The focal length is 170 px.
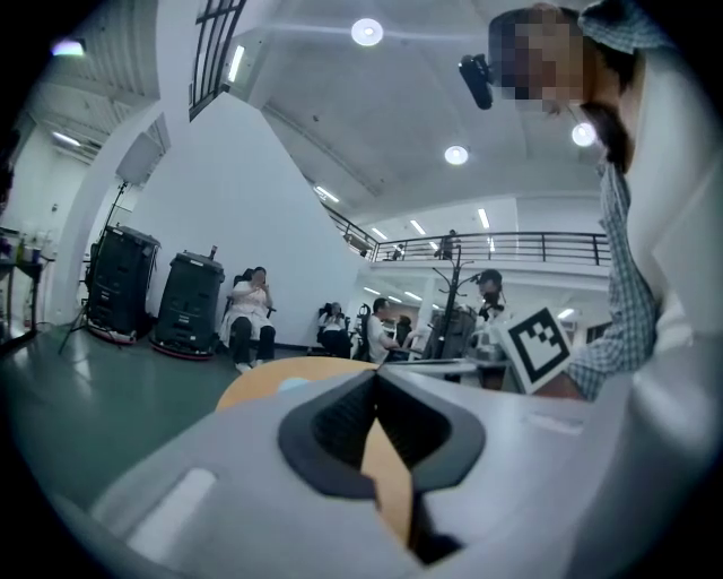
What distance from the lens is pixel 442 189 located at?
13.476 feet

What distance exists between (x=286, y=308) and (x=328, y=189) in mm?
5139

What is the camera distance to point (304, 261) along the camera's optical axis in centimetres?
254.2

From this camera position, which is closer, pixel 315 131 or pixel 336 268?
pixel 336 268

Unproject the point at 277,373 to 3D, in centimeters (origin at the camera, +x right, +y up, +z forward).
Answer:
(-29.6, -28.6, 49.3)

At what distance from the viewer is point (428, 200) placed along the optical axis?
4421 millimetres

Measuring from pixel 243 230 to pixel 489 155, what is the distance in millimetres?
5066

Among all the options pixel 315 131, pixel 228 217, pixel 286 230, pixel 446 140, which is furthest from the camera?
pixel 315 131

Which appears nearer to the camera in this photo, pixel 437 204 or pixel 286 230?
pixel 286 230

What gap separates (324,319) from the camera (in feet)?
8.255

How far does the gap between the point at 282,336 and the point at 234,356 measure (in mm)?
964

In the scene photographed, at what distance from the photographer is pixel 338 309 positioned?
8.651ft

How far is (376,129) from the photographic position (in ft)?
10.648

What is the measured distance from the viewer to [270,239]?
2.129 metres

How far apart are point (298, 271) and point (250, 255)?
2.442 ft

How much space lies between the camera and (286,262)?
2328mm

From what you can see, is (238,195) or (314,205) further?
(314,205)

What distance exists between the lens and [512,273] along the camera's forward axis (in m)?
2.668

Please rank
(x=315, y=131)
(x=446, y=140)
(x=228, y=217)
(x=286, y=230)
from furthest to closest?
1. (x=315, y=131)
2. (x=446, y=140)
3. (x=286, y=230)
4. (x=228, y=217)

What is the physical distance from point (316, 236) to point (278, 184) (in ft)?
3.266

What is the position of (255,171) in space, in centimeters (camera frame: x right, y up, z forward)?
(-152.1, 159.7, 182.8)

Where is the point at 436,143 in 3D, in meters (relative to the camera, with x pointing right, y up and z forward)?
(1.643, 3.410, 3.138)

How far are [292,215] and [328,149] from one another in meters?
3.379
